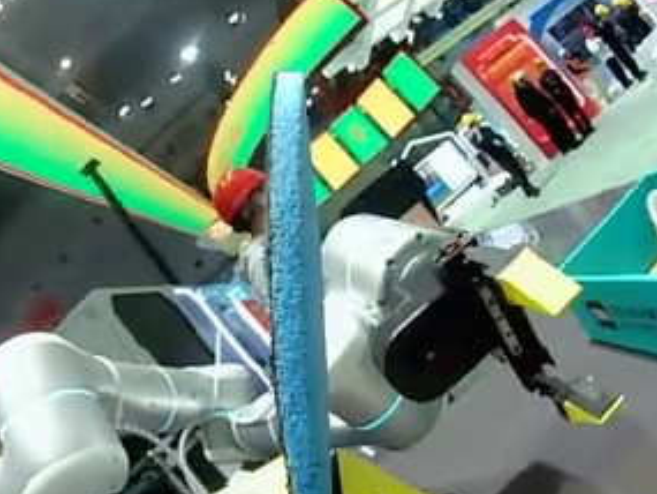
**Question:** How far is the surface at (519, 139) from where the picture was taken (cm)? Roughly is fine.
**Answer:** Its depth is about 719 cm.

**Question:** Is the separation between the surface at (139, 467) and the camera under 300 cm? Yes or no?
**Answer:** Yes

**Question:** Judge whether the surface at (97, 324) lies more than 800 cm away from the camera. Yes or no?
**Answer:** No

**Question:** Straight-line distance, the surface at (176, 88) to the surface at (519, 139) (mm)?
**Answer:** ~5334 mm

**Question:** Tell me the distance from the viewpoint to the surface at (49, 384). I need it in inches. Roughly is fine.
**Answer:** Estimated at 17 in.

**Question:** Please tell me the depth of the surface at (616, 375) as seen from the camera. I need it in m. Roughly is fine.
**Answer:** About 0.60 m from the camera.

